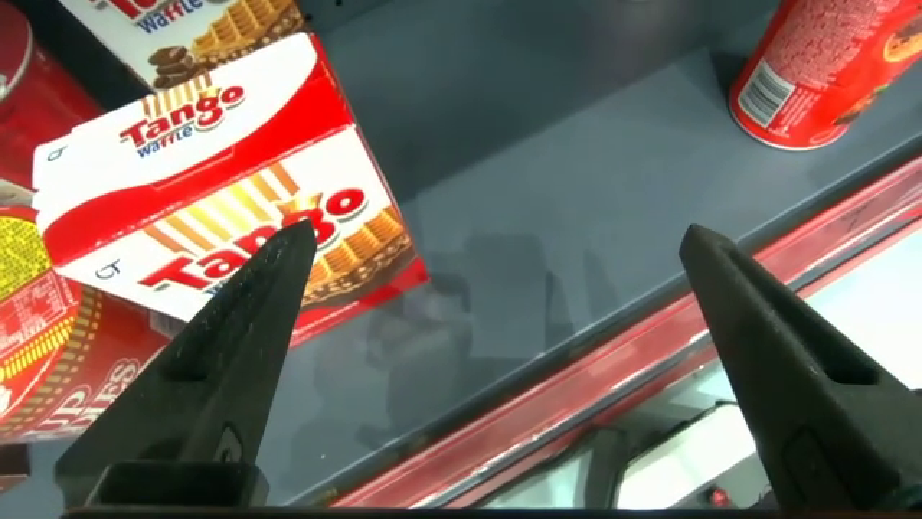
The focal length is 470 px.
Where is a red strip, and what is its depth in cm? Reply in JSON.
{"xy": [623, 358], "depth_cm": 25.8}
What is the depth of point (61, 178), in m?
0.14
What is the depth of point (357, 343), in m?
0.26
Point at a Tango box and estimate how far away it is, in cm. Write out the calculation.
Pixel: (216, 188)
Endpoints: (66, 277), (368, 147)
Apparent span = √((368 − 66)² + (277 − 147)²) = 329 px
Physical span ≈ 9.9 cm
Depth = focal length × physical span ÷ apparent span = 470 × 9.9 ÷ 329 = 14.1 cm
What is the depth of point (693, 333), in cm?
27.2
